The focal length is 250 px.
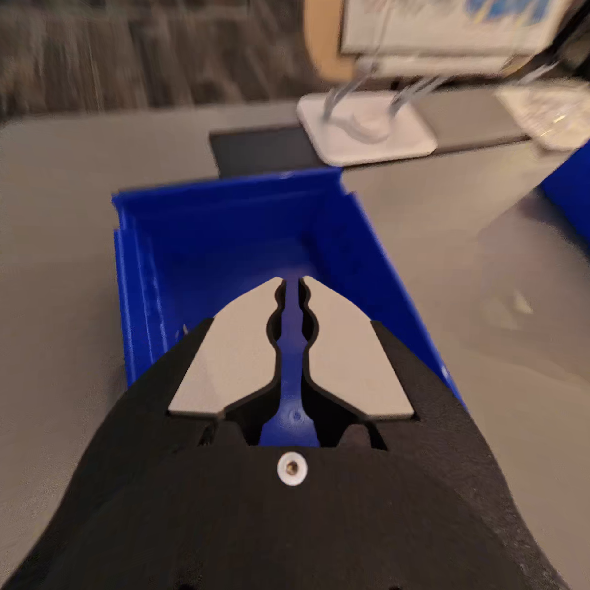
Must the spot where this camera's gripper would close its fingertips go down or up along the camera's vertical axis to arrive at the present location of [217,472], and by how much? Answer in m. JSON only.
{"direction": "down", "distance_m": 0.043}

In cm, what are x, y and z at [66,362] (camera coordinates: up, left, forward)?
(-6.7, 22.5, 24.4)

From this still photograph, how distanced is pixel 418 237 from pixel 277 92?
1.775 m

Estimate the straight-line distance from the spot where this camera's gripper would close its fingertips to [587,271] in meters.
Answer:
0.514

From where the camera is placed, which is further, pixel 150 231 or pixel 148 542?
pixel 150 231

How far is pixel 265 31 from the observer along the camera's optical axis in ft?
6.160

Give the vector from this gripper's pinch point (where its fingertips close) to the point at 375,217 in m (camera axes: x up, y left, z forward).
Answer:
(0.108, -0.122, 0.225)

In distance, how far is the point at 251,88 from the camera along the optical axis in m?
1.599

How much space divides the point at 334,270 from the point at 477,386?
0.712 ft

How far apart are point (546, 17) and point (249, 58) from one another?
79.71 inches

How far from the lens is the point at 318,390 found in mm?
69

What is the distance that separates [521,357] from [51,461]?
512 millimetres

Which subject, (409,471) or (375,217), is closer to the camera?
(409,471)

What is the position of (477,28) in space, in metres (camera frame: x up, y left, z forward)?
(0.305, -0.209, 0.283)

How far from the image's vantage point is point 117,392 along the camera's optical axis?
240 mm

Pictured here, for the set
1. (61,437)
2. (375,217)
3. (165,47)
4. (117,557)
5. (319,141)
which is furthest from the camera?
(165,47)

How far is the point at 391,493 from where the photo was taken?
46 millimetres

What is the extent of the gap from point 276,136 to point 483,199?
361mm

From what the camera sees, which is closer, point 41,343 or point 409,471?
point 409,471

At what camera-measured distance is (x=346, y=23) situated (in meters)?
0.246

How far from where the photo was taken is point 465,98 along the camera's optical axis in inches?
20.78

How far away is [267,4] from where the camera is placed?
2.043m

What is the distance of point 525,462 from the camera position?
269 mm

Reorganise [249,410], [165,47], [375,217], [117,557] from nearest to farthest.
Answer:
[117,557]
[249,410]
[375,217]
[165,47]

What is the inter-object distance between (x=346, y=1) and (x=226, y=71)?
1.903 meters

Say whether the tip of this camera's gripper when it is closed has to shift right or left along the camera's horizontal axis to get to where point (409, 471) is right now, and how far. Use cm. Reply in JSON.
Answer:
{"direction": "right", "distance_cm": 2.4}

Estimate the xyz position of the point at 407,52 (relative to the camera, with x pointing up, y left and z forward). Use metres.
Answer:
(0.271, -0.125, 0.276)
